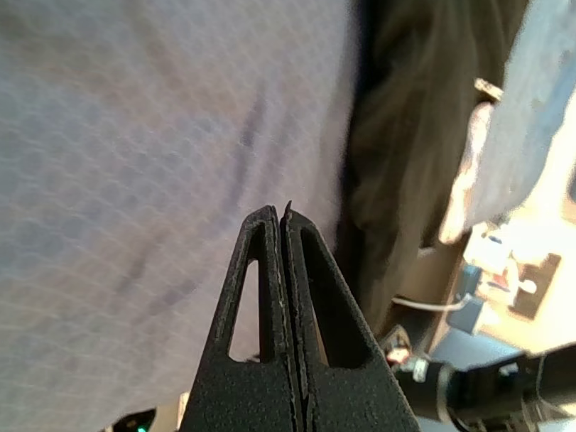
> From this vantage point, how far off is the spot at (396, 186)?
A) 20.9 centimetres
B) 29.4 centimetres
B
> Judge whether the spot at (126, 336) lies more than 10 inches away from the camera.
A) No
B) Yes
A
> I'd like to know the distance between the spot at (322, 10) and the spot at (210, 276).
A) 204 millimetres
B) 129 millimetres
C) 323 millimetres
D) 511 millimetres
B
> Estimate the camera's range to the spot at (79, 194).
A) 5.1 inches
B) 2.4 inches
A
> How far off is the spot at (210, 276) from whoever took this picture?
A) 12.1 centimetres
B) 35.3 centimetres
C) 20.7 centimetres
C
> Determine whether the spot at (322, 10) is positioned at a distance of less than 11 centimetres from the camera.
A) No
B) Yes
A
